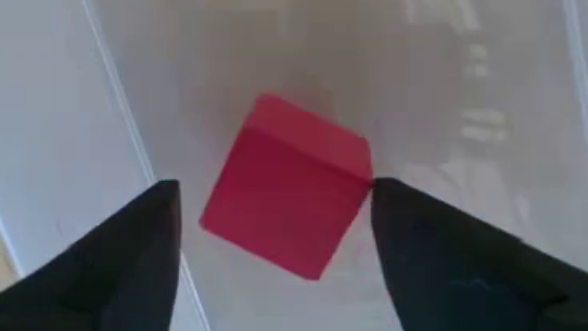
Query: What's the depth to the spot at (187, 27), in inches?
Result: Depth: 5.3 in.
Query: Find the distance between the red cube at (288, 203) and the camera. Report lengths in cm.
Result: It's about 11.3 cm away.
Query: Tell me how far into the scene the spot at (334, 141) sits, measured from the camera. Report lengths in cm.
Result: That's 12.3 cm.
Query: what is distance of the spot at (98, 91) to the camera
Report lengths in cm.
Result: Estimated at 14.3 cm.
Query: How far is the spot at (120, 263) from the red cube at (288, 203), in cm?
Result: I'd say 5.0 cm.
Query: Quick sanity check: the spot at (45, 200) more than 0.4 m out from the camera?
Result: no
